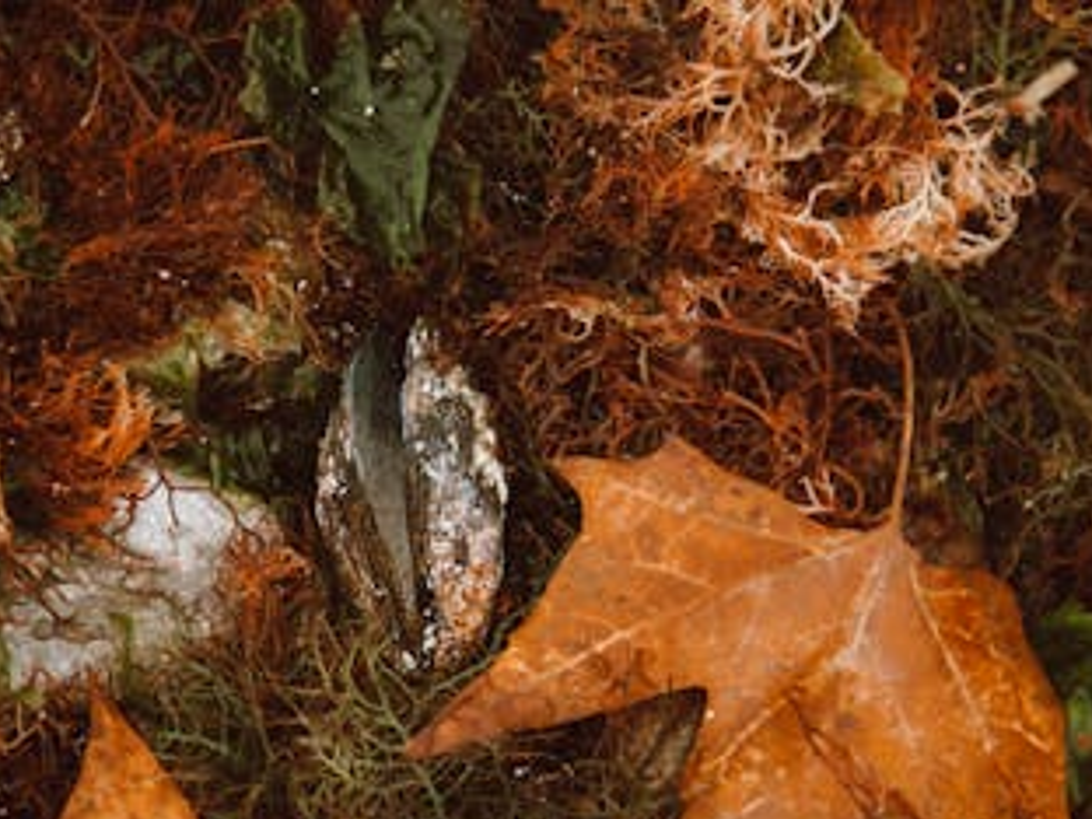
Input: What's the physical length of the leaf stem at <908, 421>, in m?
Output: 0.046 meters.
Input: What depth would a depth sensor at the camera report for the leaf stem at <908, 421>, in m?
Output: 0.567 meters.
